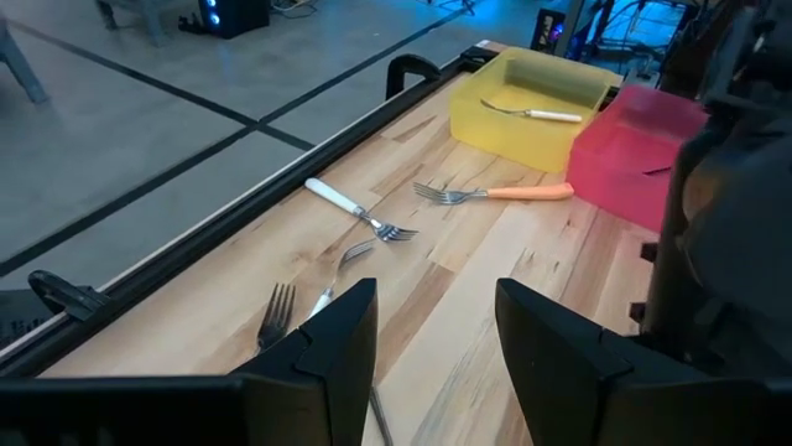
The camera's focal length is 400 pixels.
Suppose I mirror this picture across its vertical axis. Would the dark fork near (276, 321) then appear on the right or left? Right.
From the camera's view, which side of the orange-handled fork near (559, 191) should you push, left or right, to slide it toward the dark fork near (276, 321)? Right.
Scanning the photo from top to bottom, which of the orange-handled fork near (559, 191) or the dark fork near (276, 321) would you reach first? The orange-handled fork.
